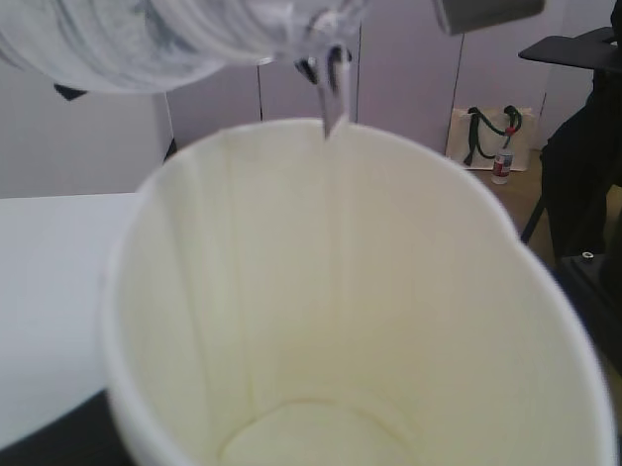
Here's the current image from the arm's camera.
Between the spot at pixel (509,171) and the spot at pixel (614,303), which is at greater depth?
The spot at pixel (509,171).

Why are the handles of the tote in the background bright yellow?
The handles aren't bright yellow; they are dark green.

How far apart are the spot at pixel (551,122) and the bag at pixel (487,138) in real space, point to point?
1 ft.

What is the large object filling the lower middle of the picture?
A pale, open-topped cup

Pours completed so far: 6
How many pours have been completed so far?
So far, 6 pours have been completed.

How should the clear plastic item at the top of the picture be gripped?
Gently, to avoid crushing it

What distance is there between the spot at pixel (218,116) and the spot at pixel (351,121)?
2 ft.

